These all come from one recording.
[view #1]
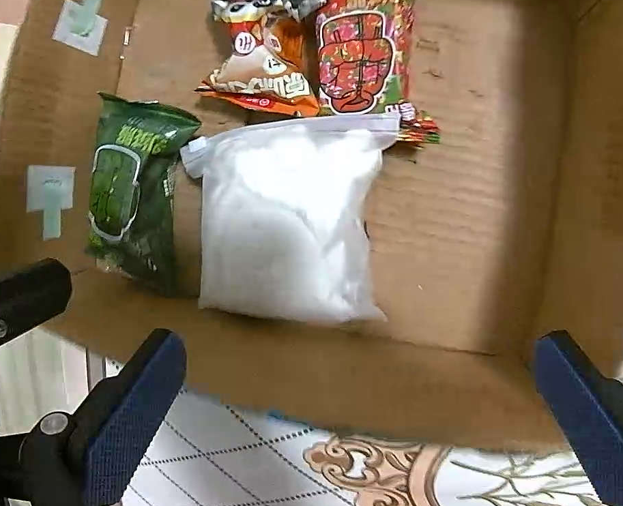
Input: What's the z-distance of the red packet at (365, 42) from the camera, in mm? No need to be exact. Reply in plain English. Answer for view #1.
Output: That's 207 mm.
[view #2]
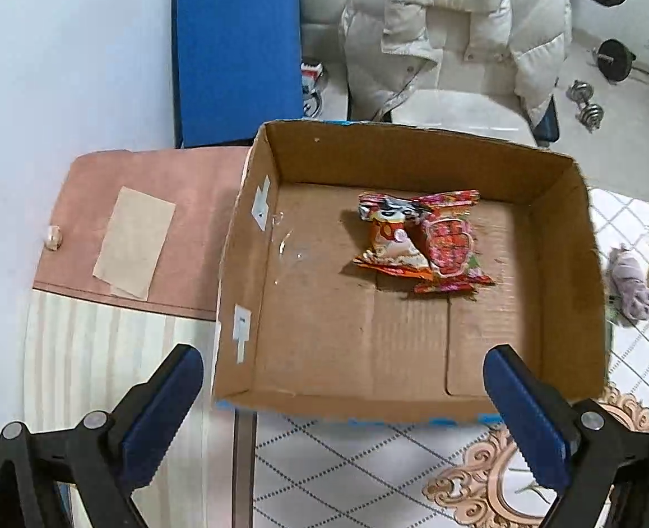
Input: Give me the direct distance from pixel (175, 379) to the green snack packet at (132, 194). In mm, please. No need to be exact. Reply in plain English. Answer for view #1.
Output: I'd say 163 mm.
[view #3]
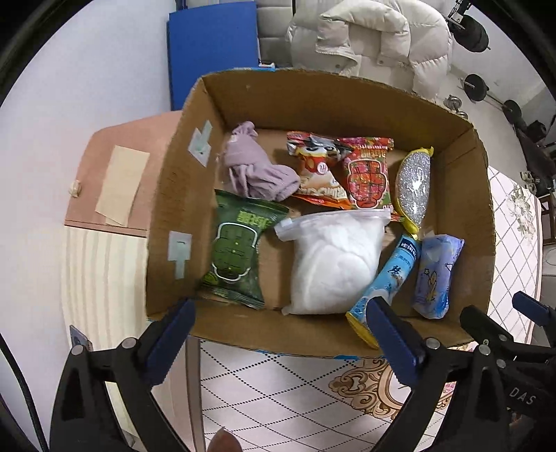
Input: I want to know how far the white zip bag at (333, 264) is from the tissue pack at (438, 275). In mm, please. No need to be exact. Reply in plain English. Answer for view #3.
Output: Just about 124 mm.
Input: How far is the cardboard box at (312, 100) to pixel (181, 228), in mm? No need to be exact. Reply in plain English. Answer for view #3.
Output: About 203 mm, straight-line.
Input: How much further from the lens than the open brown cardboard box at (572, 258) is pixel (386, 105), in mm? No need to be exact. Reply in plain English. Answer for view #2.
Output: Pixel (386, 105) is 499 mm farther back.
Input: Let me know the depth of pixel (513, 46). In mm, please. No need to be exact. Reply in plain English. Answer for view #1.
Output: The depth is 216 mm.
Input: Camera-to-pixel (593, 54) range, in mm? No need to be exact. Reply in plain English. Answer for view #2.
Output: 1445 mm from the camera.
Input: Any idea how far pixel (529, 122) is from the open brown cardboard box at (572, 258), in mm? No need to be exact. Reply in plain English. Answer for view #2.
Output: Approximately 707 mm.
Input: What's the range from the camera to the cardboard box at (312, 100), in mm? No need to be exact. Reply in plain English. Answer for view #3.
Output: Roughly 204 mm.
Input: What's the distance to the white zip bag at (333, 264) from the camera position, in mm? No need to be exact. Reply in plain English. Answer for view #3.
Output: It's 198 mm away.
